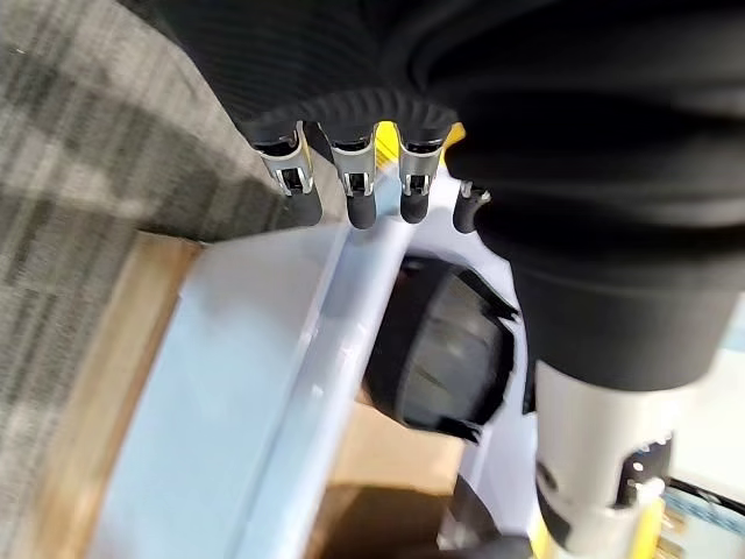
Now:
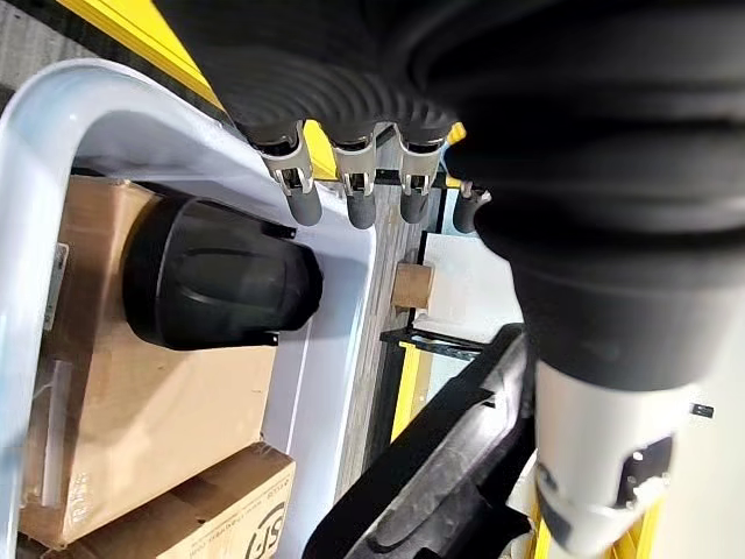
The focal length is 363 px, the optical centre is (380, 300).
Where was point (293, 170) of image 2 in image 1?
on the gripper
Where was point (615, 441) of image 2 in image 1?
on the gripper
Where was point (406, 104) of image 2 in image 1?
on the gripper
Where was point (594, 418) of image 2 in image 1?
on the gripper
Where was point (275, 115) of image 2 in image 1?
on the gripper
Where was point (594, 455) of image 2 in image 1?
on the gripper
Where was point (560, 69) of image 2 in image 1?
on the gripper
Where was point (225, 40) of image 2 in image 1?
on the gripper
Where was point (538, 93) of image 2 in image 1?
on the gripper
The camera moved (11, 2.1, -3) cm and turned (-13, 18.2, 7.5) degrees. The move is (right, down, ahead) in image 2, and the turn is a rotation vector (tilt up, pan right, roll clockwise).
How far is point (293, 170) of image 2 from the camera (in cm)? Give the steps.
Match in image 1: it moves with the camera, so can't triangulate
Depth by eye ≈ 14.1 cm
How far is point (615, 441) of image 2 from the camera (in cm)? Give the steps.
Match in image 1: it moves with the camera, so can't triangulate
Depth by eye ≈ 6.7 cm
